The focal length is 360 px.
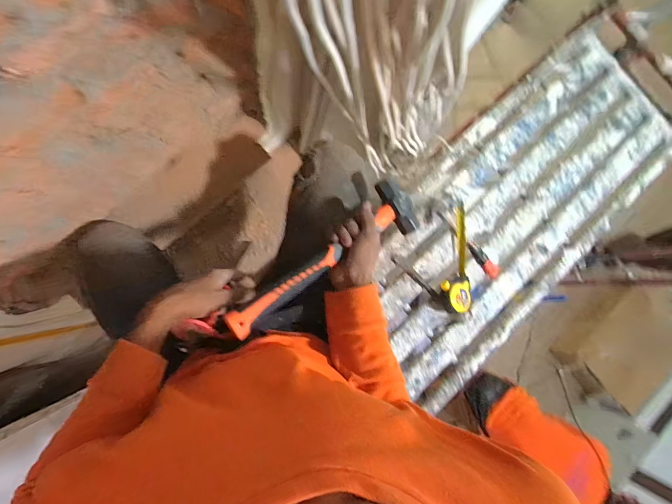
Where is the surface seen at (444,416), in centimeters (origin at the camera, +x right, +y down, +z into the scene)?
(48.0, 72.8, 158.4)

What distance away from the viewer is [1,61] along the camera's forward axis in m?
0.39

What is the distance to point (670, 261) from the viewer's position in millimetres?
1992

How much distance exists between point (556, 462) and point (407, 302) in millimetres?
1299

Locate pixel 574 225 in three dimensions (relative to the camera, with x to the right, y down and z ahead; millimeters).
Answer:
(705, -79, 1059)

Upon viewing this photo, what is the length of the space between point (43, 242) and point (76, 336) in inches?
17.36

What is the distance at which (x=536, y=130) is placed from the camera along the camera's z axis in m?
1.06

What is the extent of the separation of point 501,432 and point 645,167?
1241 millimetres

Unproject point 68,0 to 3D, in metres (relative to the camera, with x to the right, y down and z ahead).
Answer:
(-0.287, -0.270, 0.385)

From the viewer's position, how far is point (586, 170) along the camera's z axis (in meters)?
1.08

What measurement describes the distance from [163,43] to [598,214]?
46.82 inches

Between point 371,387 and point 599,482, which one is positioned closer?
point 371,387

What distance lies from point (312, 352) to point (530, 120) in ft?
3.12

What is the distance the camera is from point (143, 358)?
439mm

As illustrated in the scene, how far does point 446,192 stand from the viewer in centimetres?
100.3

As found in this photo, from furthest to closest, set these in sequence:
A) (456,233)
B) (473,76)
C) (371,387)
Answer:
(473,76) > (456,233) > (371,387)

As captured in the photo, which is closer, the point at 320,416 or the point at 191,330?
the point at 320,416

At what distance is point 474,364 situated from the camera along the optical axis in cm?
97.2

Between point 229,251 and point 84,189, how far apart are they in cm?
42.1

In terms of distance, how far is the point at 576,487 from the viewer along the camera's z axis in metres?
1.55

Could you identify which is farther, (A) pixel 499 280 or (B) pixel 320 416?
(A) pixel 499 280

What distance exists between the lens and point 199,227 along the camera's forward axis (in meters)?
1.01

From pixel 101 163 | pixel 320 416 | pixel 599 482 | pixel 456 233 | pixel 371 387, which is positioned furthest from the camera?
pixel 599 482
